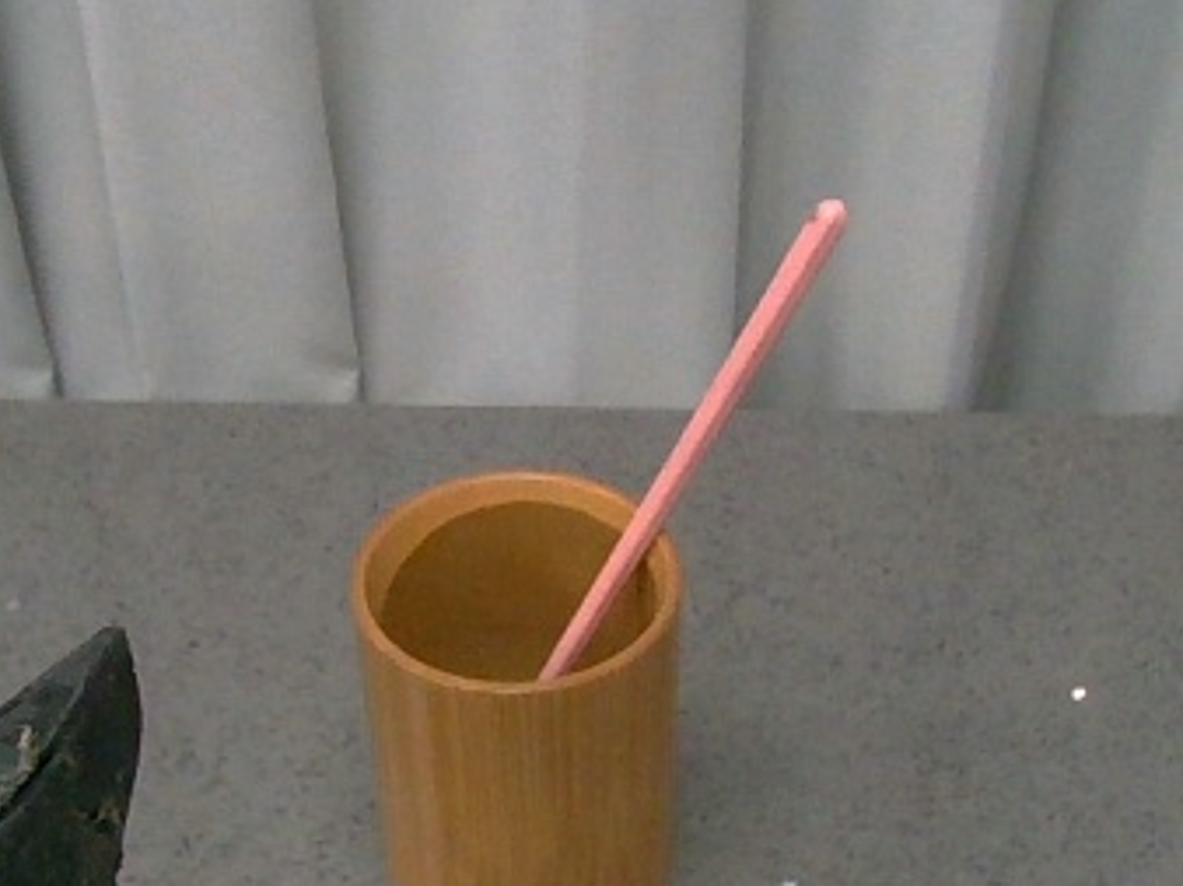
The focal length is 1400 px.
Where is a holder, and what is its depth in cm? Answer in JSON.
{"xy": [523, 800], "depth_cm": 33.2}
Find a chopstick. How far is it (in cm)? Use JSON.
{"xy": [694, 443], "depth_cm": 34.3}
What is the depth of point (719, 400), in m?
0.338
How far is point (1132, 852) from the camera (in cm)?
42.8
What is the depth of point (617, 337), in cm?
62.3
